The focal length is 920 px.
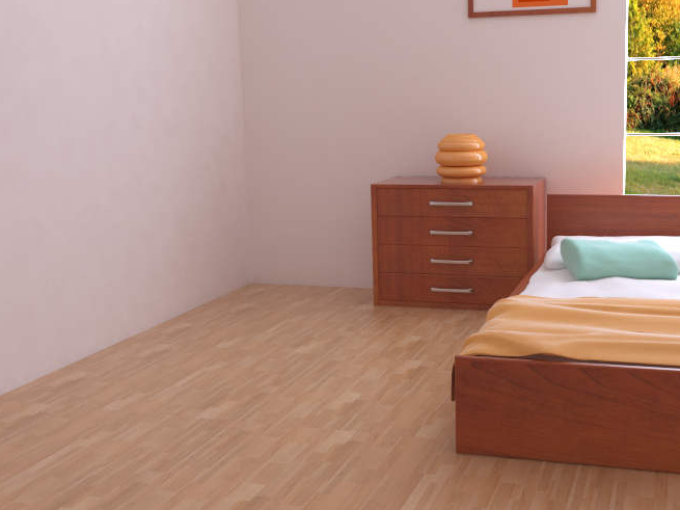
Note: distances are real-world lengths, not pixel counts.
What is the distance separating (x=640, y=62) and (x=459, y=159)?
2563 mm

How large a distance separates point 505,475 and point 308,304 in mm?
2325

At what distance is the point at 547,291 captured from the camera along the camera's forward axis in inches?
134

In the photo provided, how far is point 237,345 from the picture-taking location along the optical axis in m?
4.03

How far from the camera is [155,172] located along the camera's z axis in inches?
173

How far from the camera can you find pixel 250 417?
312cm

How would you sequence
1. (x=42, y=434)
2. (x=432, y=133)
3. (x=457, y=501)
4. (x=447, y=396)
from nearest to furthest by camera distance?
(x=457, y=501) → (x=42, y=434) → (x=447, y=396) → (x=432, y=133)

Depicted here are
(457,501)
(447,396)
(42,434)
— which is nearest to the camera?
(457,501)

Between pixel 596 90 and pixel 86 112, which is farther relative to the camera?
pixel 596 90

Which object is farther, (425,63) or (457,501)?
(425,63)

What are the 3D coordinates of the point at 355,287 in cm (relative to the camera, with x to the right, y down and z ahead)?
(9, 18, 516)

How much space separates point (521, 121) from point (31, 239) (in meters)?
2.45

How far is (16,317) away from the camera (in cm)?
353

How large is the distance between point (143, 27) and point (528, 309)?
7.56 ft

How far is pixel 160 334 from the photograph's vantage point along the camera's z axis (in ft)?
14.0

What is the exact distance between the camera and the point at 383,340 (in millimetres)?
4021

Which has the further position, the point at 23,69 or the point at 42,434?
the point at 23,69

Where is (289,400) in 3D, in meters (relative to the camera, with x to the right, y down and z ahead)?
(-0.18, 0.51, 3.27)

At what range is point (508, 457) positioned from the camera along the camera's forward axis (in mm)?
2672

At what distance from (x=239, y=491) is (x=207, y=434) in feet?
1.55

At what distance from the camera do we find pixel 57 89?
371 centimetres

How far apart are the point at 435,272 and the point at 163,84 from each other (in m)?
1.59

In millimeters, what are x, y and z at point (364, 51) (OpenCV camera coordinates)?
(134, -1086, 4906)
